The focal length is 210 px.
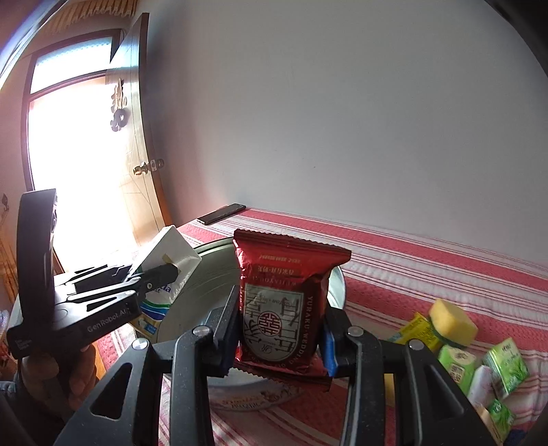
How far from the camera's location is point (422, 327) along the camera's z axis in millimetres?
170

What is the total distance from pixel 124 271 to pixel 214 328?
15.3 cm

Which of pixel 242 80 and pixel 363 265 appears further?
pixel 242 80

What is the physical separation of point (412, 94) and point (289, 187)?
1.272 feet

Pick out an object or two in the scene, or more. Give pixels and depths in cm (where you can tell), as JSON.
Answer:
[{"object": "yellow sponge", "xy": [452, 323]}, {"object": "red foil packet", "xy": [284, 309], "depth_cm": 9.0}]

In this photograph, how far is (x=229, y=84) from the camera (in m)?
0.47

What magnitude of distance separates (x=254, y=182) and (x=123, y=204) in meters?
0.97

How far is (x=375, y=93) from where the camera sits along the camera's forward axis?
33.6 cm

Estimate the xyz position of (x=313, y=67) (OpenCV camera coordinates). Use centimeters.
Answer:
(8.2, -38.4, 35.8)

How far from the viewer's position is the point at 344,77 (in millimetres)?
345

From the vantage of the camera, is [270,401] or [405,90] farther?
[405,90]

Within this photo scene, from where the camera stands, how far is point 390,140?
1.227 ft

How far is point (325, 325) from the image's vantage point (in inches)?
3.50

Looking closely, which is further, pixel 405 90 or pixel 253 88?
pixel 253 88

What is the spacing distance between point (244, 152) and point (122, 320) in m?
0.55

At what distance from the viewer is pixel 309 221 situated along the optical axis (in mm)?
546

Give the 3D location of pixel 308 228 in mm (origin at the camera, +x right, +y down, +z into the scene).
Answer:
(76, -22, 506)

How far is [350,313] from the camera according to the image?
0.25m
